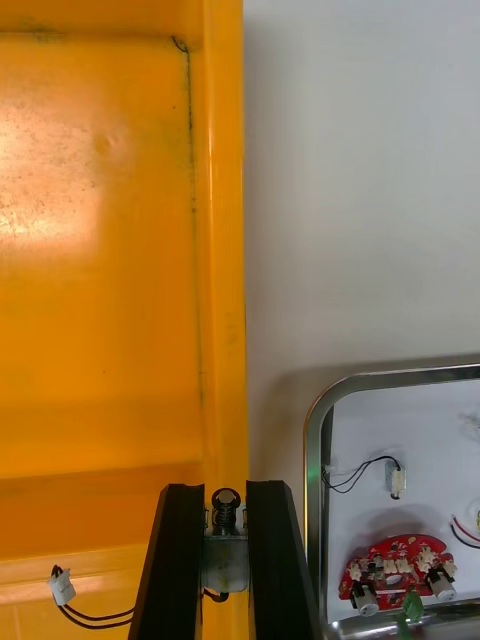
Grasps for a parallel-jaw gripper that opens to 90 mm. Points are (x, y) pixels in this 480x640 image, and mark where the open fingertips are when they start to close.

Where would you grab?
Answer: [[373, 479], [412, 473]]

